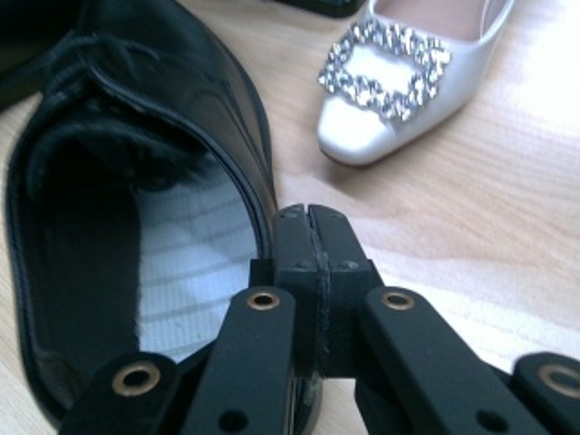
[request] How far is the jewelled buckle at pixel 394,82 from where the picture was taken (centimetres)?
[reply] 18.6 cm
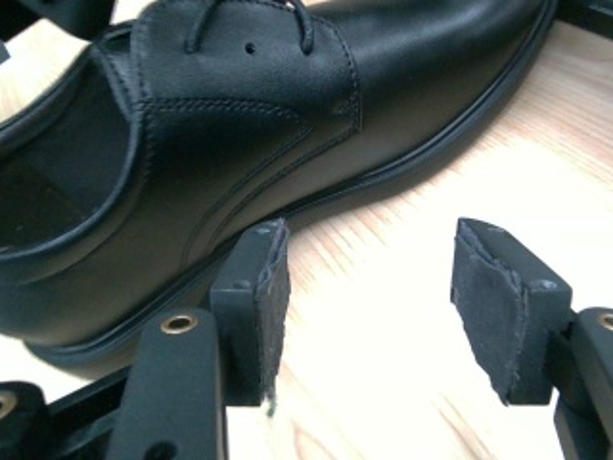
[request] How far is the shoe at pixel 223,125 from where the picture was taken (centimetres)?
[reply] 13.0 cm
